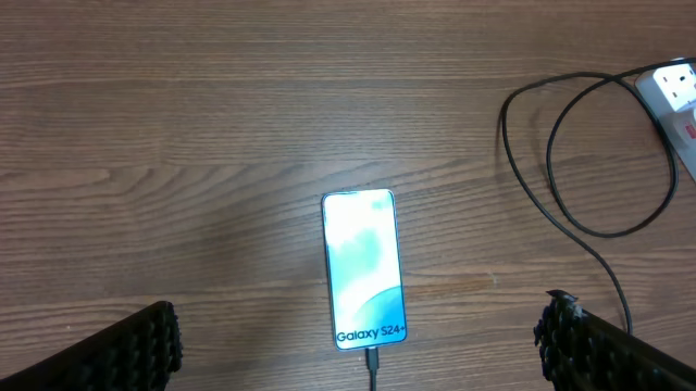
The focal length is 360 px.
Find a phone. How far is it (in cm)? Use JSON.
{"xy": [361, 235], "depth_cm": 36.5}
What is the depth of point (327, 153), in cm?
37.7
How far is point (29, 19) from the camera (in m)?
0.341
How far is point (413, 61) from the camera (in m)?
0.405
